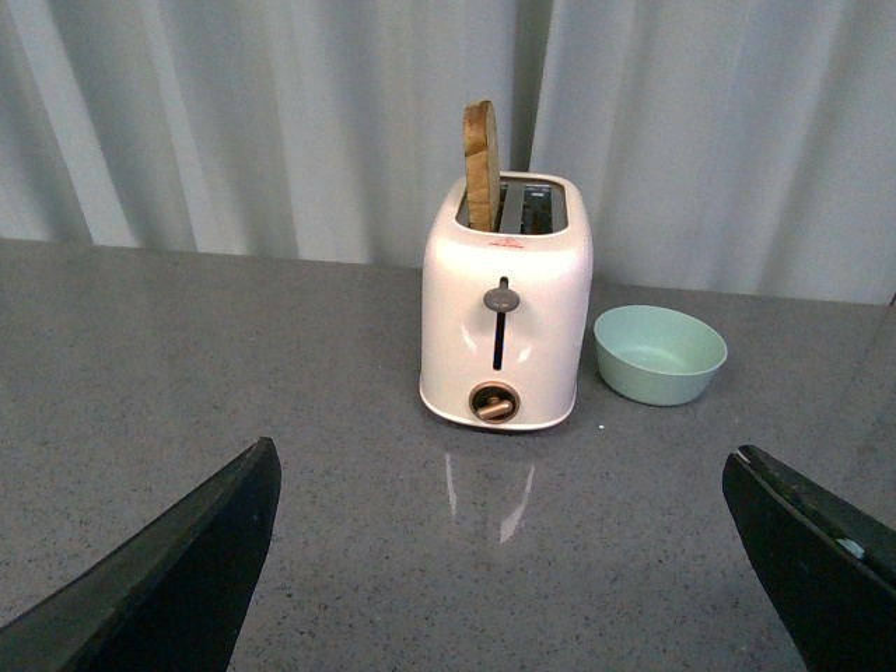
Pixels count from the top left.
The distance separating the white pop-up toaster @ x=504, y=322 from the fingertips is 292 mm.
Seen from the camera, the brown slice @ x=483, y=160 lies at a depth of 418 mm.
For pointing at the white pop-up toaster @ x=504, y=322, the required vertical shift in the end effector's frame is down.
